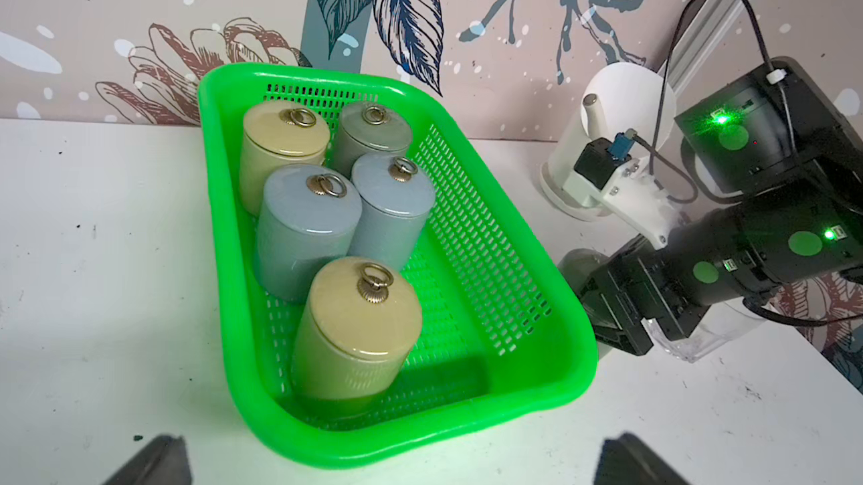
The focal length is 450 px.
Input: Along the line the hand is pointing, how far ahead of the fingertips does the beige canister at [360, 320] lie? Answer in inches.
Output: 6.2 in
Input: Give the distance from the end effector fingertips to the grey tea canister at [312, 207]. Answer in inches.
Output: 10.4 in
Input: does the gripper need to shift right to line up with the beige canister at [360, 320]
Reply YES or NO.
Output: NO
